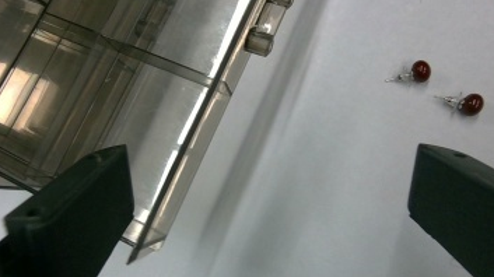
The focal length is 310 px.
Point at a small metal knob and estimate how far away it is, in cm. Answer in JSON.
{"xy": [259, 39], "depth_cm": 13.2}
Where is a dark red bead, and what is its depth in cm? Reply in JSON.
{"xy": [472, 102], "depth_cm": 14.7}
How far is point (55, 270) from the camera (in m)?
0.06
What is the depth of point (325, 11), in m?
0.18
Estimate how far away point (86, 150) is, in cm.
17.9
